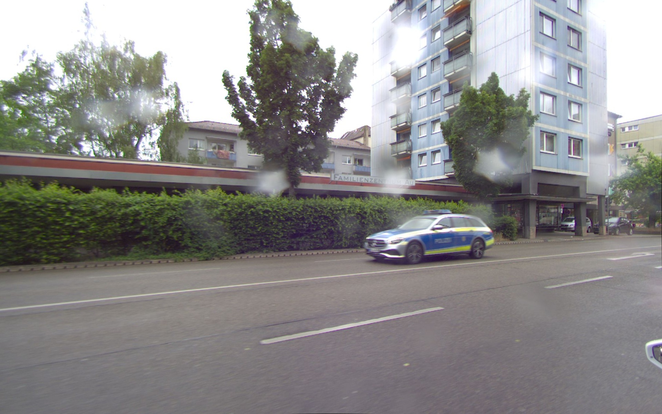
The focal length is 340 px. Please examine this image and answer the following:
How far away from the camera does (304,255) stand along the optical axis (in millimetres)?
12700

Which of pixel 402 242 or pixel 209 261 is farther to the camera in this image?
pixel 209 261

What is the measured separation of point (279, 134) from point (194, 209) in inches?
272

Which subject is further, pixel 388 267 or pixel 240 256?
pixel 240 256

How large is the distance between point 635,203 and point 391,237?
41235 millimetres

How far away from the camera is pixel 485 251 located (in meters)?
11.3

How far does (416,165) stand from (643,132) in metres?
55.8

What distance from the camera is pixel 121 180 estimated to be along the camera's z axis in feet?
46.7

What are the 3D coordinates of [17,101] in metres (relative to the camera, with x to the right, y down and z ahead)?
(-23.17, -7.59, 24.84)

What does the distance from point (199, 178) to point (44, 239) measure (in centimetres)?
588

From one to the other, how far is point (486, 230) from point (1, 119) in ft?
109

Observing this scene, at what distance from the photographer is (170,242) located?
496 inches

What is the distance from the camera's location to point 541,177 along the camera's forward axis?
24697 millimetres

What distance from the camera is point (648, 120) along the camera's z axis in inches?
2382

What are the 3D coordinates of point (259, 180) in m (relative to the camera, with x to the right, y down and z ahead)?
(-3.54, -1.36, 16.32)

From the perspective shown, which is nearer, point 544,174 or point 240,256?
point 240,256

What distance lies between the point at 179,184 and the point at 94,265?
20.4 feet

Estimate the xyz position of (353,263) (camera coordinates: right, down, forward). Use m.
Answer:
(0.58, 1.49, 9.82)

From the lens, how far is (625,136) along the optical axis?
6327 cm

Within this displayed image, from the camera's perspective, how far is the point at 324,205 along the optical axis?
15200mm

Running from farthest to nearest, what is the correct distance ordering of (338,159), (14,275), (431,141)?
(338,159) > (431,141) > (14,275)

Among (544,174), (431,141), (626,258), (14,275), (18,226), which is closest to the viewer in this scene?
(14,275)

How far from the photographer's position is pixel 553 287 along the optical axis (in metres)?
6.77
